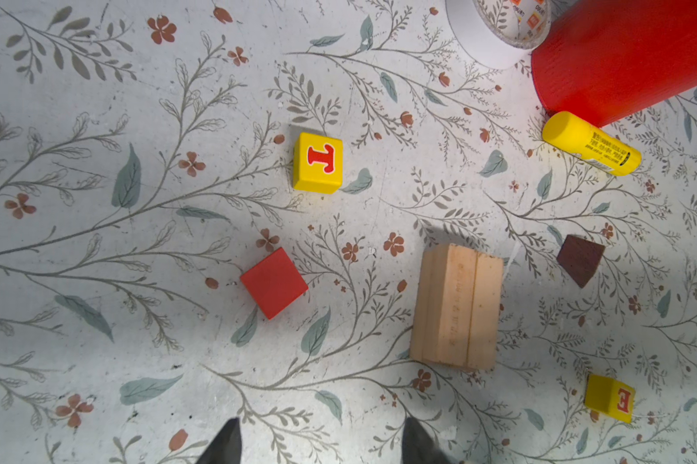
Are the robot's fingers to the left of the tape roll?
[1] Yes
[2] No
1
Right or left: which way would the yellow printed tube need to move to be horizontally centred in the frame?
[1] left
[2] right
1
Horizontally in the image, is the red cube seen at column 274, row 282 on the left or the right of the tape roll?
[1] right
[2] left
2
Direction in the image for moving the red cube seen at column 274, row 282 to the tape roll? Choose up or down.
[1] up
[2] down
1
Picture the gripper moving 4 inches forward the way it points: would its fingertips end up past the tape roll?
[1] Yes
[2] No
2
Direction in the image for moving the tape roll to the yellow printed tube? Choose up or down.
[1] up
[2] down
2
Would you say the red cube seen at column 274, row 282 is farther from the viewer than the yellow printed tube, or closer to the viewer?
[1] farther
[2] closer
2
